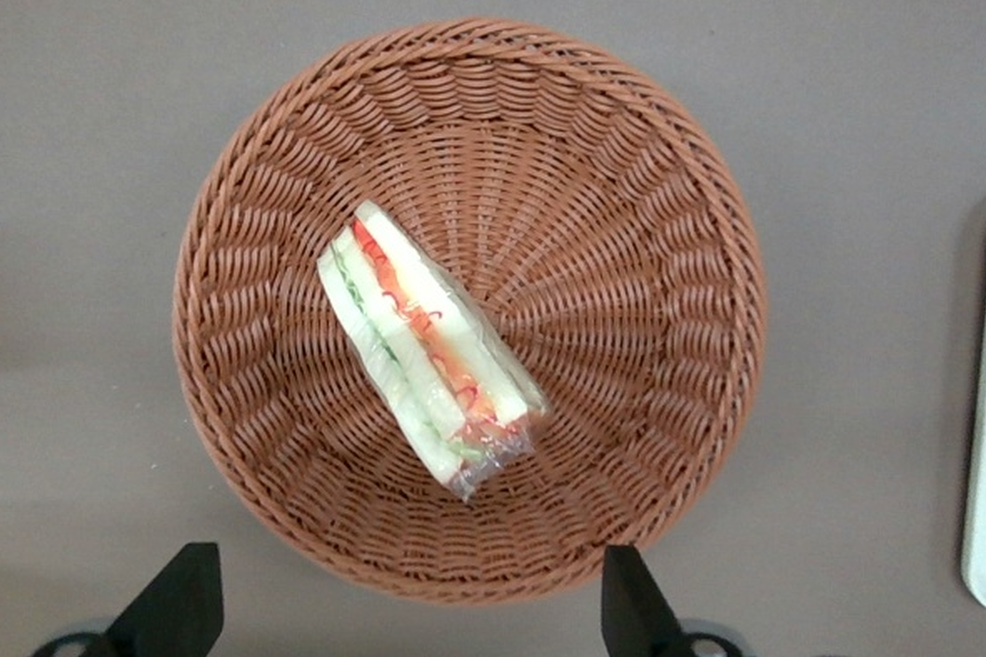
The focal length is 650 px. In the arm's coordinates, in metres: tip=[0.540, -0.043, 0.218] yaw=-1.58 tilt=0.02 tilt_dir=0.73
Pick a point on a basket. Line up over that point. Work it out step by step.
Basket: at (536, 162)
Where the gripper would land: (435, 444)
Error right in the image ≈ 0.051 m
Error up in the image ≈ 0.120 m
Image right, in the arm's axes = (cos(yaw), sin(yaw)) = (cos(-1.58), sin(-1.58)) = (-0.009, -1.000)
Image up, in the arm's axes = (-sin(yaw), cos(yaw)) = (1.000, -0.009)
Move = error right × image right + error up × image up = 0.051 × (-0.009, -1.000) + 0.120 × (1.000, -0.009) = (0.120, -0.052) m
Target = tip + move = (0.540, -0.043) + (0.120, -0.052) = (0.660, -0.095) m
Length of the move = √(0.120² + (-0.052)²) = 0.131 m
Already lined up (within 0.02 m)? 0.131 ≥ 0.02, so no
